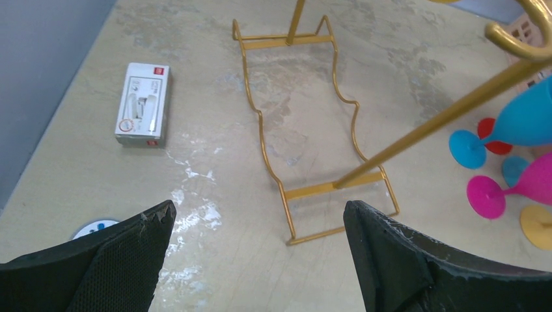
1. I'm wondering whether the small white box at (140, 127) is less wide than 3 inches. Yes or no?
Yes.
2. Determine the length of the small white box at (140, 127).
4.4 inches.
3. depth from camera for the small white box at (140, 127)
13.7 inches.
